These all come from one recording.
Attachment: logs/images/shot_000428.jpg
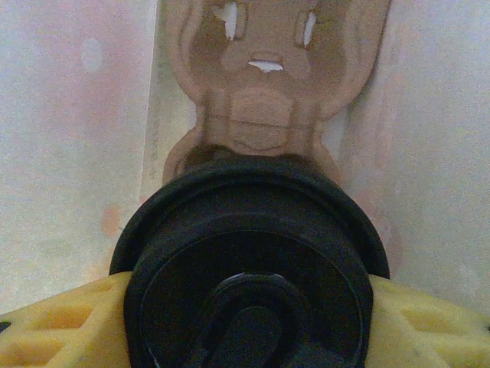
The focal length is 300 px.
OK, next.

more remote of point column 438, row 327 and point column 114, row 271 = point column 114, row 271
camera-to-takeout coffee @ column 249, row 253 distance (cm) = 7
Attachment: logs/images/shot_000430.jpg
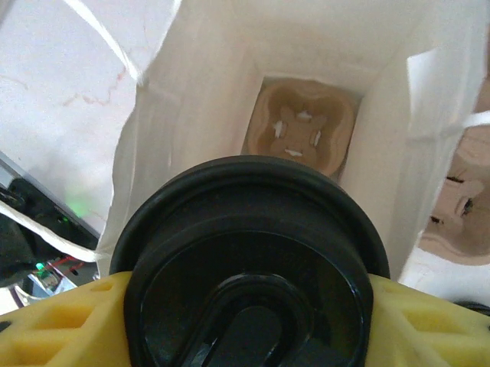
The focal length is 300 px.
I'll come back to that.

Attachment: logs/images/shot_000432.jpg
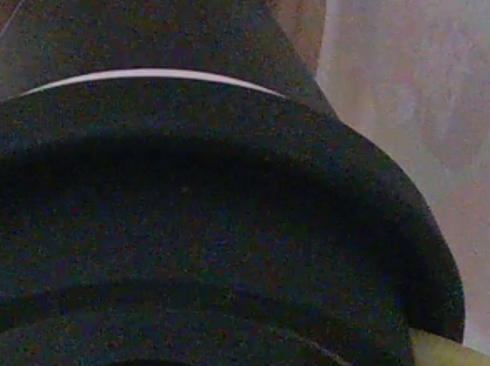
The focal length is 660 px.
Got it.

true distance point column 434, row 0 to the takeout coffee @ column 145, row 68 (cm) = 16
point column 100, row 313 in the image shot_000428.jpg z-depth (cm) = 7
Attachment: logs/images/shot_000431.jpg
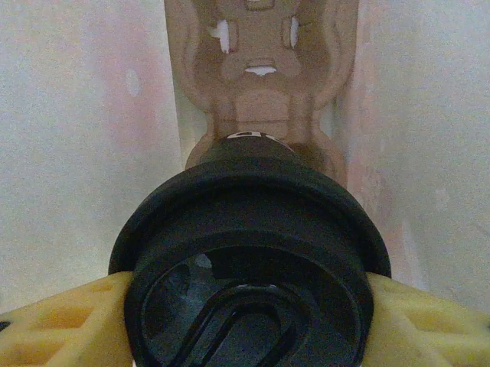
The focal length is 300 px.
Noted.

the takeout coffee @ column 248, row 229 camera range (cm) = 7
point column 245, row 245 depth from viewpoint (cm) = 7
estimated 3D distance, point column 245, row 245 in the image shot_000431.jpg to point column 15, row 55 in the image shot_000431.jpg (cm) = 25
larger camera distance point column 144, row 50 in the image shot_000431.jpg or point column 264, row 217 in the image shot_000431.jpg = point column 144, row 50 in the image shot_000431.jpg
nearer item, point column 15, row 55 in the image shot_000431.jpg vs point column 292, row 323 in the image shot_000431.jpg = point column 292, row 323 in the image shot_000431.jpg
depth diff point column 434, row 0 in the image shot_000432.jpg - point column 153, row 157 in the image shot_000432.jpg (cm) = 15
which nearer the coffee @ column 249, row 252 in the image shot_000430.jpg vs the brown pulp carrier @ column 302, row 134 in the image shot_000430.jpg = coffee
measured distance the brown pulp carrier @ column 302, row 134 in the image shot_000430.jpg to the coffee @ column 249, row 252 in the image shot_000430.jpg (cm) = 30
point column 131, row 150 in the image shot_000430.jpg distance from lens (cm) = 14
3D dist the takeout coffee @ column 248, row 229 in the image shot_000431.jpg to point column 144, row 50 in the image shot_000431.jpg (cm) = 19
